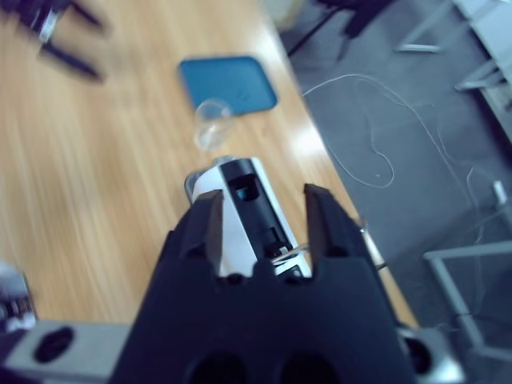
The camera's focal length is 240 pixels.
* **depth at the blue tray:** 635 millimeters
* **physical length of the blue tray:** 230 millimeters
